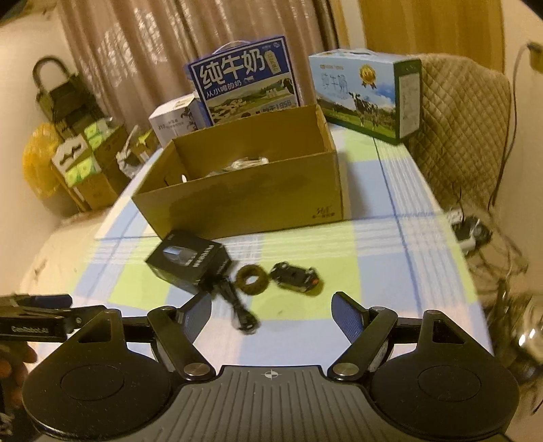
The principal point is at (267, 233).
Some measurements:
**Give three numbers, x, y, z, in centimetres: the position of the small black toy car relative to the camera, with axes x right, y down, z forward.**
(2.4, 5.5, 33.3)

